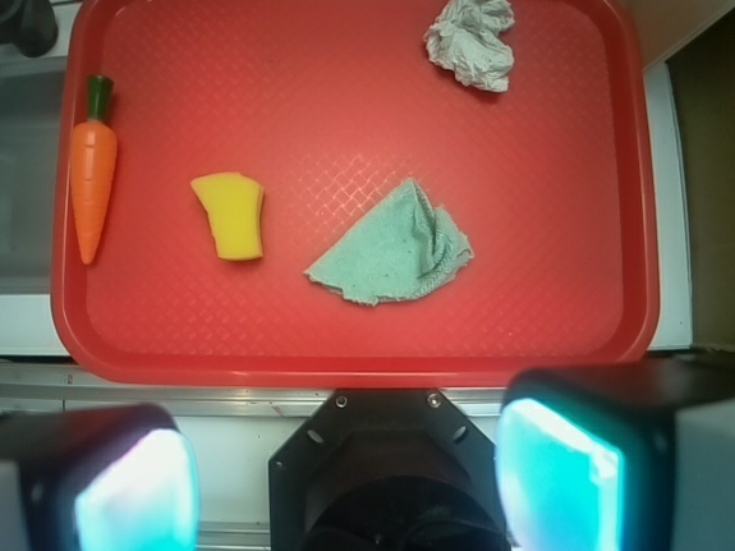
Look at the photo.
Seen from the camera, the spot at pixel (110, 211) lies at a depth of 27.9 centimetres.
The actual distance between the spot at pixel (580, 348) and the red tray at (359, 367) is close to 15.8 centimetres.
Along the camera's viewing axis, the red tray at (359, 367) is 27.6 centimetres out.
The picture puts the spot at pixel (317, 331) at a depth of 28.3 centimetres.
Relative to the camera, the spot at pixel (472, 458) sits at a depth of 26.2 centimetres.
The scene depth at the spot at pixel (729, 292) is 29.4 centimetres.
